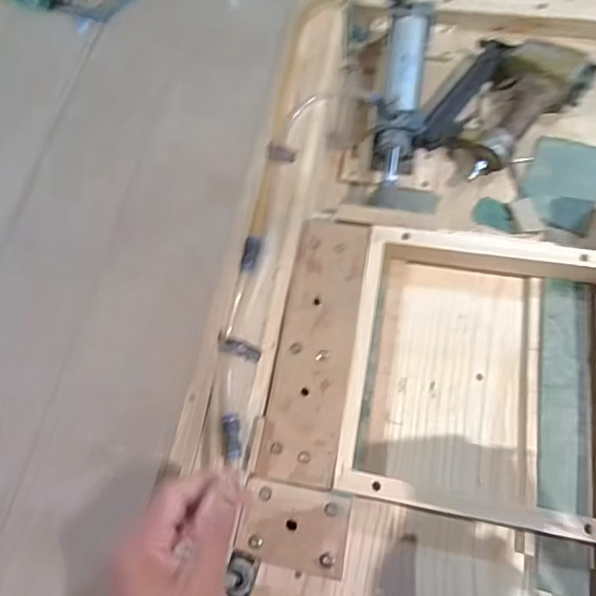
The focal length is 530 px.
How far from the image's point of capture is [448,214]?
69.0 centimetres

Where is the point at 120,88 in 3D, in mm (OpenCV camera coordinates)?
(-207, -245, 600)

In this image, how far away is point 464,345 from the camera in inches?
24.46

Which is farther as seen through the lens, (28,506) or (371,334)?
(371,334)

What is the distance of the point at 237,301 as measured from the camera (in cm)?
57.1

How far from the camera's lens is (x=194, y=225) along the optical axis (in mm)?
525

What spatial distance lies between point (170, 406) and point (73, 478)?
0.322 ft

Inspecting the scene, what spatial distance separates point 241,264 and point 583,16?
0.64m

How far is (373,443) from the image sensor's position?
58.7cm

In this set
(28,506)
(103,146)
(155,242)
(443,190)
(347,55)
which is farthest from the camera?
(347,55)

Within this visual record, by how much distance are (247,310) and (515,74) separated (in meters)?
0.51

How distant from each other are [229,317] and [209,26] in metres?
0.36

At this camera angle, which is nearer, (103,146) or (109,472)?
(109,472)

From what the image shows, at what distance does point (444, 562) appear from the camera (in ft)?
1.81

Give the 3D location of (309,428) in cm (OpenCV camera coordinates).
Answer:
(1.1, 13.1, 54.7)

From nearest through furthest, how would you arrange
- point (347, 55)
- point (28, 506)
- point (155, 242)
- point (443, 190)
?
point (28, 506)
point (155, 242)
point (443, 190)
point (347, 55)

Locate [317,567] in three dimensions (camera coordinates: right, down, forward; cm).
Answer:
(1.7, 24.1, 49.7)

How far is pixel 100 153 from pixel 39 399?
0.26 metres

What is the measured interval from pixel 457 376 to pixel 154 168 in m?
0.40

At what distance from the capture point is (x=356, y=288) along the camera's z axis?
59.1 cm

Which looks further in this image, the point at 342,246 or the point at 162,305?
the point at 342,246

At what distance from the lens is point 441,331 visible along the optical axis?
2.059ft

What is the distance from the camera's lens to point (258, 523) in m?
0.51
